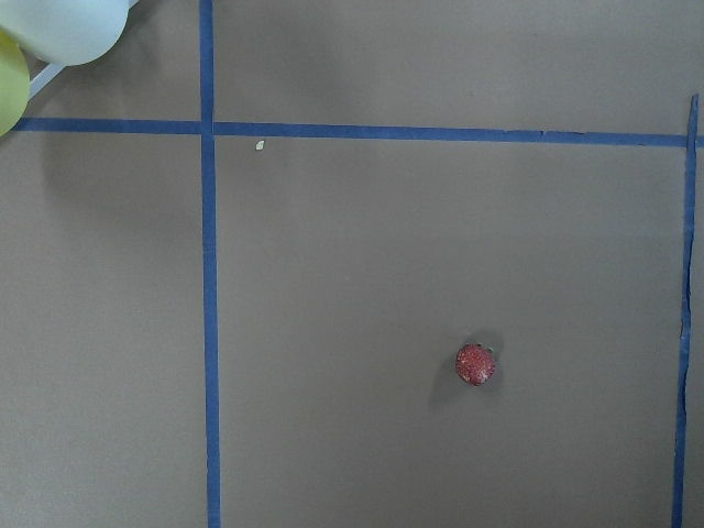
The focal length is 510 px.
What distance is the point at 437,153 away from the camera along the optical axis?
404mm

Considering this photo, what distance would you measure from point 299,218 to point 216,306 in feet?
0.30

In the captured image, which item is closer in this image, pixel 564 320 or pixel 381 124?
pixel 381 124

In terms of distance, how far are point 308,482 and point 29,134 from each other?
1.097 feet

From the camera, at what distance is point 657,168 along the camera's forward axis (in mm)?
427

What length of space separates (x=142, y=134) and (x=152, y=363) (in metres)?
0.17

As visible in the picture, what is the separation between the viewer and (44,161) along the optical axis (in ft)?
1.21

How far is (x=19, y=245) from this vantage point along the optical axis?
0.37 metres

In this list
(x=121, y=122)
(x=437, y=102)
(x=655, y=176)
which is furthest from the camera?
(x=655, y=176)

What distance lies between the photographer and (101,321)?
14.99 inches

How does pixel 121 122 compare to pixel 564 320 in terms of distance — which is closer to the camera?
pixel 121 122

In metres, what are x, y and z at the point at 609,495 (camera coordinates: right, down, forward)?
(0.222, 0.197, 0.440)

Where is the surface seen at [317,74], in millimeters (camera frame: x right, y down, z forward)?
(-27, -147, 389)

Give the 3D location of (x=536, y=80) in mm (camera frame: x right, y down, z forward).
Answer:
(147, -149, 410)

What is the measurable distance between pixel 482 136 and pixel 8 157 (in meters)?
0.35

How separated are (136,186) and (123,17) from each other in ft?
0.40

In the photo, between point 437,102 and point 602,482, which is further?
point 602,482

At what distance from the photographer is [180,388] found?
15.39 inches

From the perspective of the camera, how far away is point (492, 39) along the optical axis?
0.40 metres

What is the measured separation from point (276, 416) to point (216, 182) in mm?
187

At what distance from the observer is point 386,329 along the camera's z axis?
16.04 inches

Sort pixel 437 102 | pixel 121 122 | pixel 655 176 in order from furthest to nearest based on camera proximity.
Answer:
pixel 655 176 > pixel 437 102 > pixel 121 122

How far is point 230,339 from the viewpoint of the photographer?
1.290 ft
